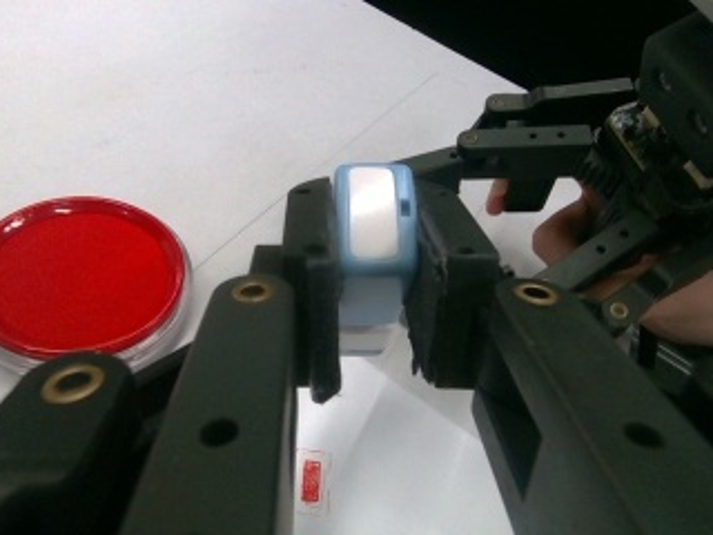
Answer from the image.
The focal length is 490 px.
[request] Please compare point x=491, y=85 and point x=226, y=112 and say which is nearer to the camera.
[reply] point x=226, y=112
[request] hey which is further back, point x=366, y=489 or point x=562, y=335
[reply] point x=366, y=489
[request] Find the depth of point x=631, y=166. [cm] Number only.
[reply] 17.5
